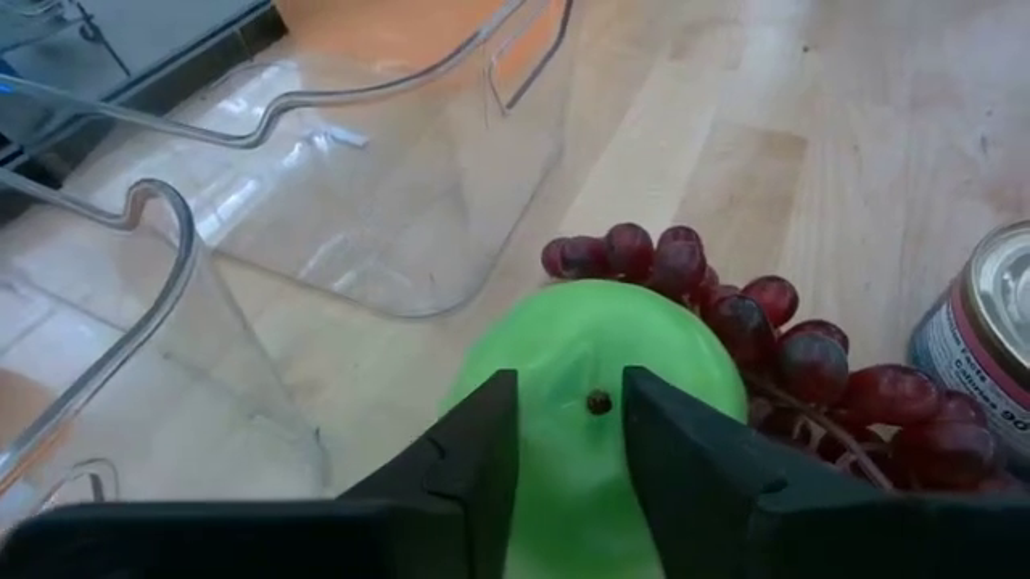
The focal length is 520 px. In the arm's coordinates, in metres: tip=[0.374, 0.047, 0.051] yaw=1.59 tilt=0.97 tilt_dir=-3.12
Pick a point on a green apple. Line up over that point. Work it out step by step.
Green apple: at (596, 404)
Where the gripper would land: (566, 392)
Offset right in the picture ≈ 0.006 m
Offset up in the picture ≈ -0.003 m
Picture right, in the arm's axes = (cos(yaw), sin(yaw)) = (cos(1.59), sin(1.59)) = (-0.019, 1.000)
Picture up, in the arm's axes = (-sin(yaw), cos(yaw)) = (-1.000, -0.019)
Move = offset right × picture right + offset up × picture up = 0.006 × (-0.019, 1.000) + (-0.003) × (-1.000, -0.019) = (0.003, 0.006) m
New position = tip + move = (0.374, 0.047) + (0.003, 0.006) = (0.377, 0.053) m
Length of the move = √(0.003² + 0.006²) = 0.007 m
Lined up before moving (within 0.02 m)? 0.007 < 0.02, so yes
